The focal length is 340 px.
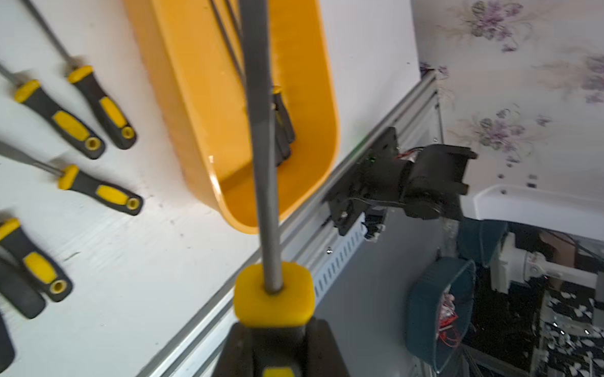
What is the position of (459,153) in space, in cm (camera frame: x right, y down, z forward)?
(20.2, -4.5, 45.0)

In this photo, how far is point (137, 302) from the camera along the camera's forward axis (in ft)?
0.95

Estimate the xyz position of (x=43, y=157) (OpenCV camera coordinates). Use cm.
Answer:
(-17.2, -2.0, 21.9)

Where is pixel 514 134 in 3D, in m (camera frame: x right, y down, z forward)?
(0.423, -0.106, 0.697)

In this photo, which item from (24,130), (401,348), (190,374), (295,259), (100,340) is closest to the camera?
(24,130)

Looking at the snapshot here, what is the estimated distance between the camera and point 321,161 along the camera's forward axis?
1.178ft

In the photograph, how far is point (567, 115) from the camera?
0.63 metres

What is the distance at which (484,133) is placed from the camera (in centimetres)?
73.3

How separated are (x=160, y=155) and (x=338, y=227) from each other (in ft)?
0.92

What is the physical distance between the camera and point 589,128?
0.62m

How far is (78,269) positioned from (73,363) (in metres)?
0.07

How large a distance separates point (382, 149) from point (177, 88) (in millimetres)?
398

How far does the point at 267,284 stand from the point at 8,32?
0.23 metres

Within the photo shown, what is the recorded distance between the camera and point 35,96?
0.655ft

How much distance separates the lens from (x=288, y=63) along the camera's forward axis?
13.93 inches

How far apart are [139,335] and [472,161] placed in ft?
1.43

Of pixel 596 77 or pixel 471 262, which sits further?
pixel 471 262

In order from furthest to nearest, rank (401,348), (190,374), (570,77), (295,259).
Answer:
(401,348), (570,77), (295,259), (190,374)

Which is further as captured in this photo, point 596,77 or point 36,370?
point 596,77

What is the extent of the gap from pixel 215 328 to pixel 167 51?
259mm

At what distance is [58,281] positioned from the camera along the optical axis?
0.23m

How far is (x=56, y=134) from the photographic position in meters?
0.22
